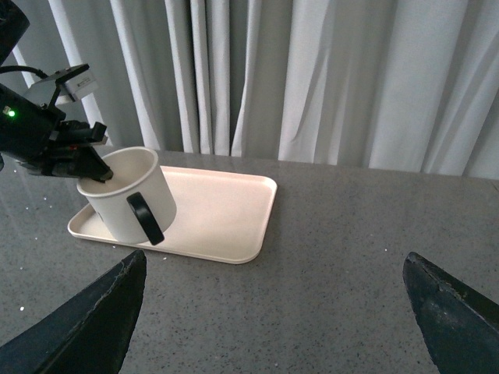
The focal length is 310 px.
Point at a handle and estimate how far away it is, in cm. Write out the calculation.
Pixel: (146, 218)
Endpoints: (132, 194), (159, 242)
Apparent size = √((159 - 132)² + (242 - 194)²) = 55 px
Actual size ≈ 6.5 cm
Distance = focal length × actual size / apparent size = 310 × 6.5 / 55 = 36.6 cm
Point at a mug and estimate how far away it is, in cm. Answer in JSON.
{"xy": [129, 195], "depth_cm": 34.0}
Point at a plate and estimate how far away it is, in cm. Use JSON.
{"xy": [226, 221], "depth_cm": 49.8}
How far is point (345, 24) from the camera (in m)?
0.499
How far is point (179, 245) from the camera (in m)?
0.452
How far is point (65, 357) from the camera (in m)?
0.062
